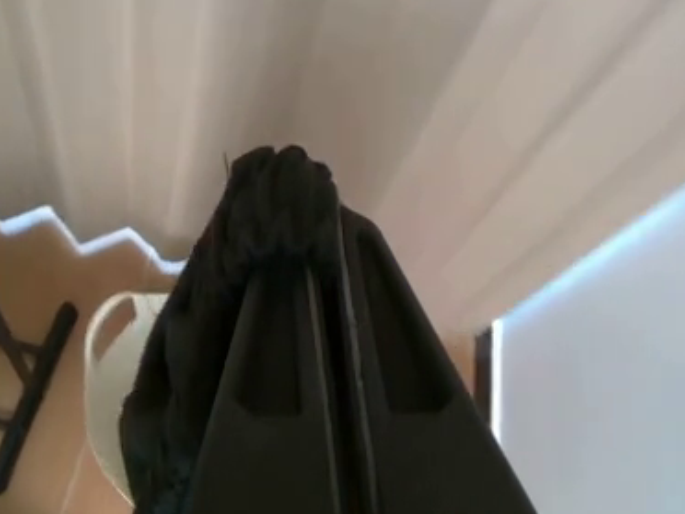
> The spot at (437, 304) and the spot at (70, 490): which of them is farther from the lens? Return JSON.
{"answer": "spot at (437, 304)"}
> Am I right that the spot at (409, 201) is closer to the camera than the spot at (494, 338), or not? Return JSON.
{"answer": true}
> What depth would a depth sensor at the camera report for the spot at (223, 85), in cm? Round it. Return JSON.
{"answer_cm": 93}
